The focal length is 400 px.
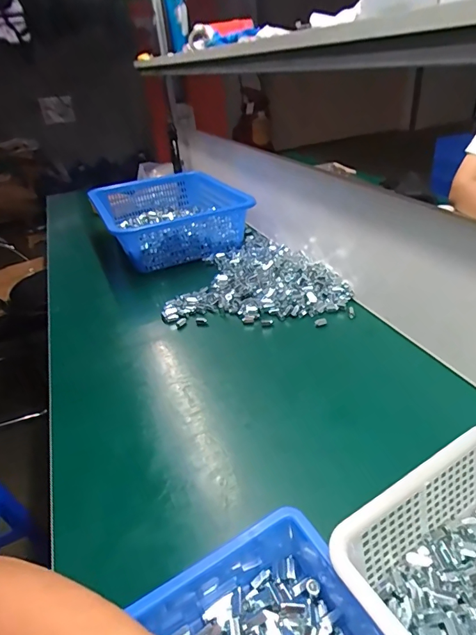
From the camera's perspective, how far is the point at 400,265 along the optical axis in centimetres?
70.7

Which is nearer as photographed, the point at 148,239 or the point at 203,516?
the point at 203,516

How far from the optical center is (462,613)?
1.081 feet

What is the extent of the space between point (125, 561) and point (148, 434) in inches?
6.26

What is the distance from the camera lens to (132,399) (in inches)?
23.77

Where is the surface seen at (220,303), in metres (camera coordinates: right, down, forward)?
(-0.035, -0.027, 0.798)

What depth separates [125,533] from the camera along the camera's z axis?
44.4 centimetres

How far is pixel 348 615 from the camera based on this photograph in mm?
342

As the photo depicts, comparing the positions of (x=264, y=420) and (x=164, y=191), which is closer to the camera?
(x=264, y=420)

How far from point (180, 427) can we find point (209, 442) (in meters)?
0.048

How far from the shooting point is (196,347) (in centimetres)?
71.9

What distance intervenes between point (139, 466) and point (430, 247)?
52.9cm

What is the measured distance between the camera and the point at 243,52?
702mm

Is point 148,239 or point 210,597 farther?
point 148,239

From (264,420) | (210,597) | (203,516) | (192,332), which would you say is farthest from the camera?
(192,332)

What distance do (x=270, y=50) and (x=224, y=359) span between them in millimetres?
494

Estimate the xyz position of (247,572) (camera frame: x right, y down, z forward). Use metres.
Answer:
(0.009, 0.239, 0.380)

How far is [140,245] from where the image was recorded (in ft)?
2.998

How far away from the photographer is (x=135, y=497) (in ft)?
1.563

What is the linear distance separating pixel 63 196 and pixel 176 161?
455 millimetres

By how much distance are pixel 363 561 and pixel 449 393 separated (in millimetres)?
316

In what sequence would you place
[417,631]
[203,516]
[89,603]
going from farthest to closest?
[203,516]
[417,631]
[89,603]

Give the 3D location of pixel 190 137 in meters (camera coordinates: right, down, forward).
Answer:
(-0.178, -0.669, 1.509)
